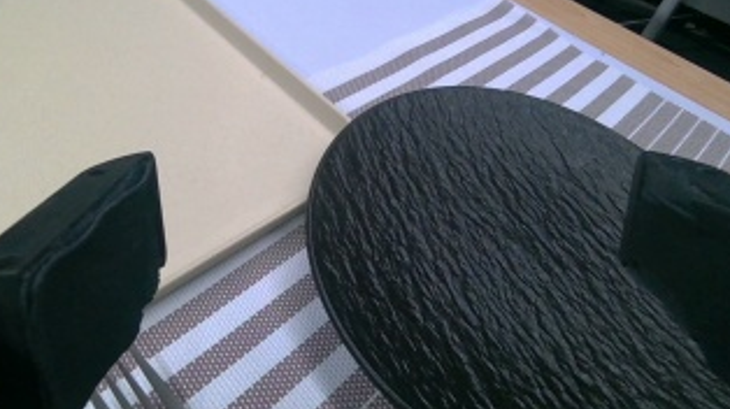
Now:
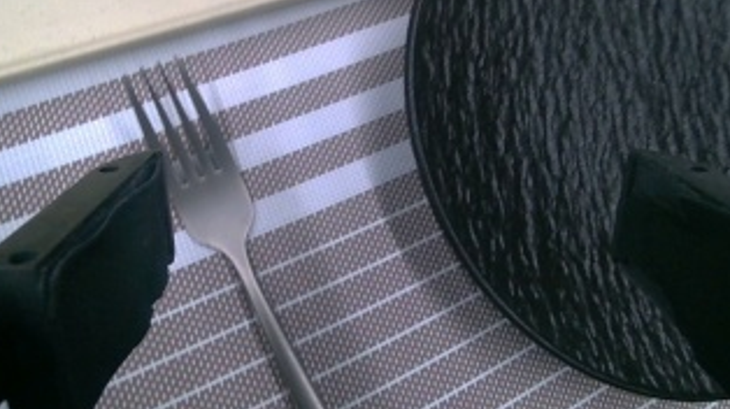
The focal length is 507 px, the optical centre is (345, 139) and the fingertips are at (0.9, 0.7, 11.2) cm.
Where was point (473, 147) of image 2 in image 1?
[395, 325]
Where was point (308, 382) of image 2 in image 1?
out of view
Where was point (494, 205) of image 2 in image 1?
[432, 368]
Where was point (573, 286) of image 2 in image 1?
out of view
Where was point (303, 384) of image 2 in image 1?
out of view
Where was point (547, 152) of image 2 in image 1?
[460, 308]
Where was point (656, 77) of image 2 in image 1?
[516, 222]
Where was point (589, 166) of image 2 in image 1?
[499, 307]
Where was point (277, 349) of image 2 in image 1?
out of view
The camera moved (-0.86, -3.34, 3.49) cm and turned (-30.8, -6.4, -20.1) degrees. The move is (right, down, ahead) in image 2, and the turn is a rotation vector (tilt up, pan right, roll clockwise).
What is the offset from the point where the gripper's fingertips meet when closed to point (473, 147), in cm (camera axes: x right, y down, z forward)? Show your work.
Same point in image 1: (395, 325)
Lens distortion: small
Corrected for the turn = (395, 325) rotated by (30.8, 6.4, 20.1) degrees = (431, 65)
Shift in y = 65 - 147 = -82 px
Pixels from centre = 65 - 139 = -74 px
Depth = (focal length * move down - pixels from centre * move ahead) / shift = (507 * (-3.34) - (-74) * 3.49) / (-82) = (-1693.38 - (-258.26)) / (-82) = -1435.12 / (-82) = 17.5 cm
Right of the camera = (x - centre x) * depth / focal length = (473 - 345) * 17.5 / 507 = 4.4 cm
Down from the camera = (y - centre y) * depth / focal length = (147 - 139) * 17.5 / 507 = 0.3 cm
Offset = (right, down, depth) - fingertips = (4.4, 0.3, 17.5) - (0.9, 0.7, 11.2) = (3.5, -0.4, 6.3) cm
Between the fingers? no
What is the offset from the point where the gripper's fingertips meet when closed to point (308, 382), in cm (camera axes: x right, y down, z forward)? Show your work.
Same point in image 1: out of view, so can't triangulate
Estimated depth ≈ 16.4 cm
Right of the camera = (x - centre x) * depth / focal length = (308 - 345) * 16.4 / 507 = -1.2 cm
Down from the camera = (y - centre y) * depth / focal length = (382 - 139) * 16.4 / 507 = 7.9 cm
Offset = (right, down, depth) - fingertips = (-1.2, 7.9, 16.4) - (0.9, 0.7, 11.2) = (-2.1, 7.2, 5.2) cm
Between the fingers? no
